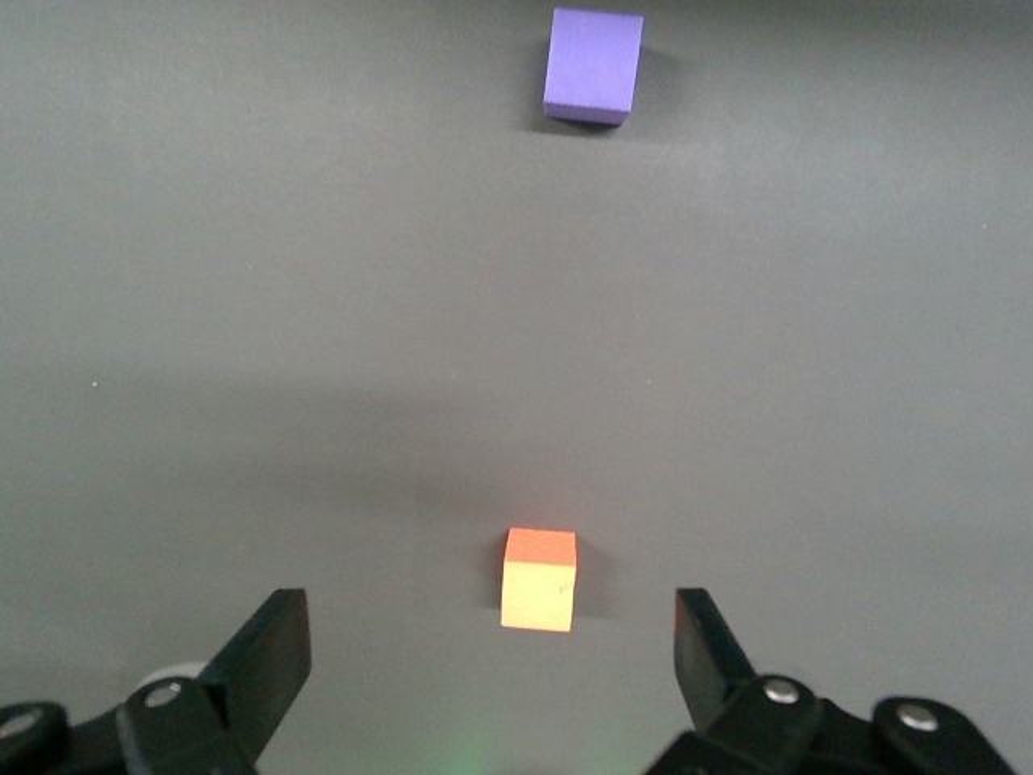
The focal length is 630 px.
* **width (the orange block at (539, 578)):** 6.0 centimeters
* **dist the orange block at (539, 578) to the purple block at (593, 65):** 39.3 centimeters
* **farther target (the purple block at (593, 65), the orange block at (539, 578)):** The orange block
